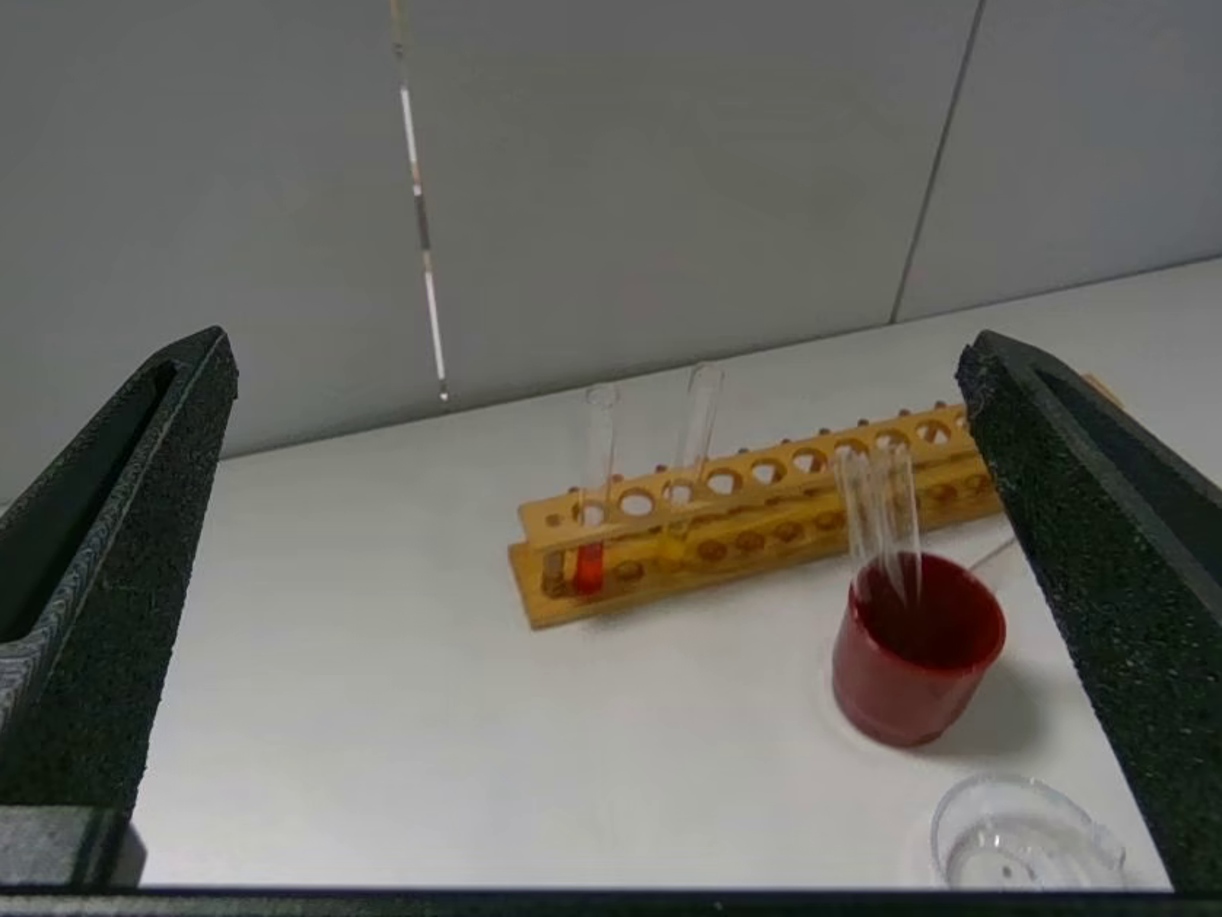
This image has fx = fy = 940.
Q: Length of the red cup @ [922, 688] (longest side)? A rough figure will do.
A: Approximately 11 cm.
